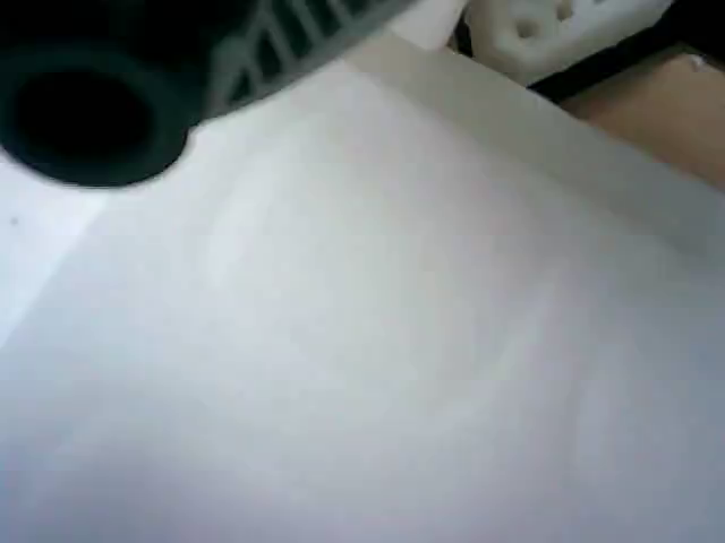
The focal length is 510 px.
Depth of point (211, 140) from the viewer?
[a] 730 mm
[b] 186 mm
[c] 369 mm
[b]
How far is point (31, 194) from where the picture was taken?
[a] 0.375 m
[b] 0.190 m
[b]
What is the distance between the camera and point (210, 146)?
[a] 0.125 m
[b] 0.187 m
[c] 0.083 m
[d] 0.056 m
[b]
